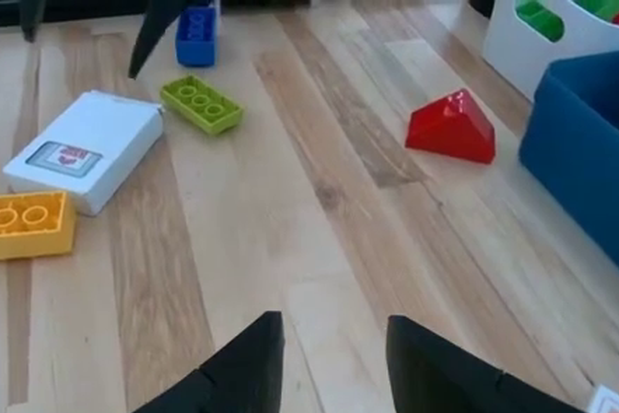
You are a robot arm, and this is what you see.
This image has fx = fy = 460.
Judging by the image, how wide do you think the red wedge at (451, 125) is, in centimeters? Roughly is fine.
6 centimeters
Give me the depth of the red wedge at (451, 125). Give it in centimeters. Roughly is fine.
32 centimeters
